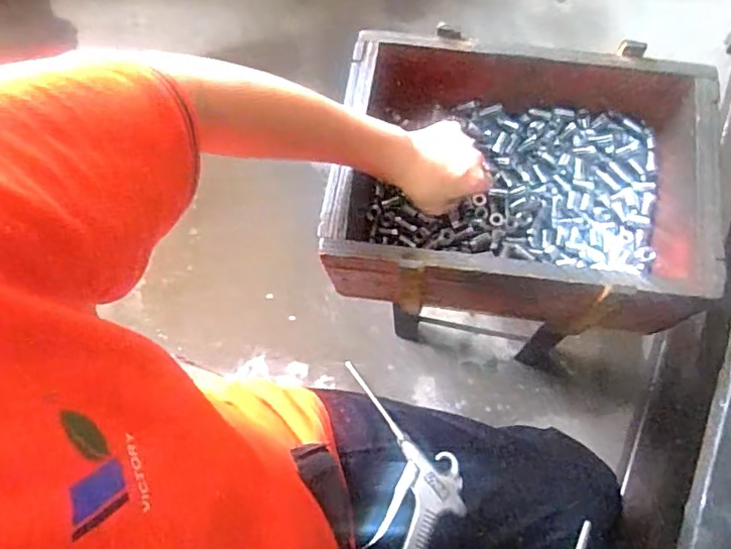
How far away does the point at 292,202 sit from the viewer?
3.577ft

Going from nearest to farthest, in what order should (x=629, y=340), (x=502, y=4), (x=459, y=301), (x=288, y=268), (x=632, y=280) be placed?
1. (x=632, y=280)
2. (x=459, y=301)
3. (x=629, y=340)
4. (x=288, y=268)
5. (x=502, y=4)

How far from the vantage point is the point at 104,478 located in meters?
0.221

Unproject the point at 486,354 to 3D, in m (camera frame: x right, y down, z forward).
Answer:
(0.219, 0.144, 1.011)

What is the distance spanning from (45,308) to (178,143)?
145 millimetres

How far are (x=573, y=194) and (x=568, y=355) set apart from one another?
456 mm

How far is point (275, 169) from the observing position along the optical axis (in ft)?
3.581

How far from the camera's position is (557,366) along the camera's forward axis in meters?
1.003

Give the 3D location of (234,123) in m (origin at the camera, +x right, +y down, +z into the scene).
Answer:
(-0.096, -0.111, 0.428)

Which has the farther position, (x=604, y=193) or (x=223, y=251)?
(x=223, y=251)

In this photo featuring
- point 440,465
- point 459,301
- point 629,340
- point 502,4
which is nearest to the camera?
point 440,465

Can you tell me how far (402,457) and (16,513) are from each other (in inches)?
14.94

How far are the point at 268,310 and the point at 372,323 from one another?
194mm

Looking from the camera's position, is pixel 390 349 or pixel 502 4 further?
pixel 502 4

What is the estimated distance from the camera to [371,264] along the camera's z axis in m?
0.521

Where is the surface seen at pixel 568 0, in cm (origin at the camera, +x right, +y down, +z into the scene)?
(44.4, -59.9, 121.6)

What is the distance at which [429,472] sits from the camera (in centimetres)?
51.8

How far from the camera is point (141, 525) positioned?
0.230 metres

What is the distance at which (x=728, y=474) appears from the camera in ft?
1.287

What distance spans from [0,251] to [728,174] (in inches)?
44.02

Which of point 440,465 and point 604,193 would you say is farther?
point 604,193

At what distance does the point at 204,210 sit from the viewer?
1.113 meters

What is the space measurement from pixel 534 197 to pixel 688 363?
1.381 ft
